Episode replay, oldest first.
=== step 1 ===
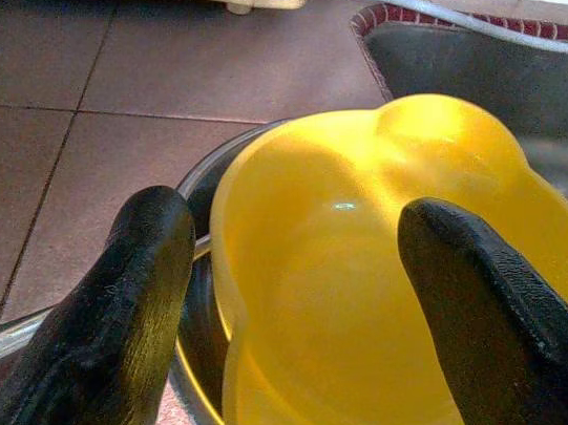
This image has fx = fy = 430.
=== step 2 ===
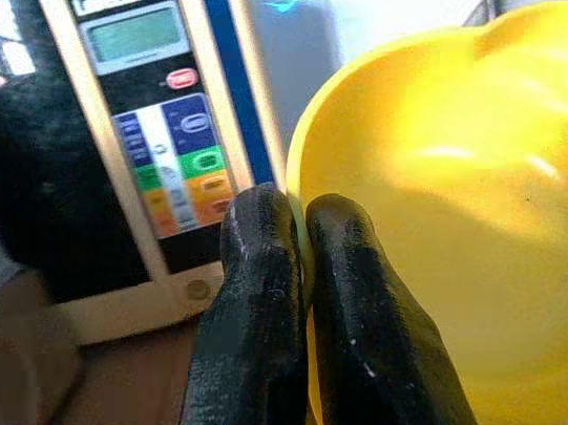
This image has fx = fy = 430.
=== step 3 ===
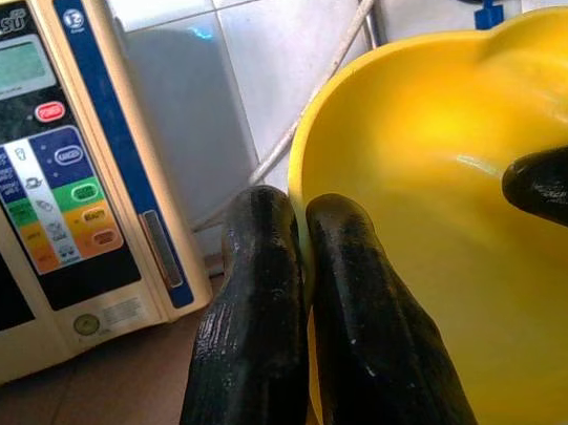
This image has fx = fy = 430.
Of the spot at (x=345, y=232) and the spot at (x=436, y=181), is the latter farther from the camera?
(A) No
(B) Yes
B
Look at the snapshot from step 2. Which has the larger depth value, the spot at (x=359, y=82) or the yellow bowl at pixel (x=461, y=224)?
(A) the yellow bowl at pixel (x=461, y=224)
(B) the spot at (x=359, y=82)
A
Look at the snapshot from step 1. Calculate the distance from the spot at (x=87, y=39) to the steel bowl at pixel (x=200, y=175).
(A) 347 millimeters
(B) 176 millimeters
B
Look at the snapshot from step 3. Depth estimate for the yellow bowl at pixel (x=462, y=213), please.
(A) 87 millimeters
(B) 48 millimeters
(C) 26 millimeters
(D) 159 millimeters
D
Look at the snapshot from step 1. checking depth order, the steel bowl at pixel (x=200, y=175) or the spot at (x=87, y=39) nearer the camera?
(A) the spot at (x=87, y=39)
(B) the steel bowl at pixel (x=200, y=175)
B
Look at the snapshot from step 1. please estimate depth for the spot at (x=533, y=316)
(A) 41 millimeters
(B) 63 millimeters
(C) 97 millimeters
B
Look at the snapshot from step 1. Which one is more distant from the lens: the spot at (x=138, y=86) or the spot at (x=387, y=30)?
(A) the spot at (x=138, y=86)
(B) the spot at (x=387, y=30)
B
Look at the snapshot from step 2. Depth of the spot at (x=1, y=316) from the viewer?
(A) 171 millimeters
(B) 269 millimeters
B
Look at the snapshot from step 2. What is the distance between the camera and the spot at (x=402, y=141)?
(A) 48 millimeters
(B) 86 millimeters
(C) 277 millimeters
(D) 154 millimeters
D
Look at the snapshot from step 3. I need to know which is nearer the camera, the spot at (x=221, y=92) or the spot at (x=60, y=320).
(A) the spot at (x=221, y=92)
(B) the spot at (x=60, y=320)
B
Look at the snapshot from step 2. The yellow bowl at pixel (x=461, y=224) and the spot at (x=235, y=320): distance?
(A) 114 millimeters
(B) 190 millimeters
A
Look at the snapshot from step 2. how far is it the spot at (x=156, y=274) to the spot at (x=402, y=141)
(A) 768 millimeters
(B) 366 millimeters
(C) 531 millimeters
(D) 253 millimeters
D
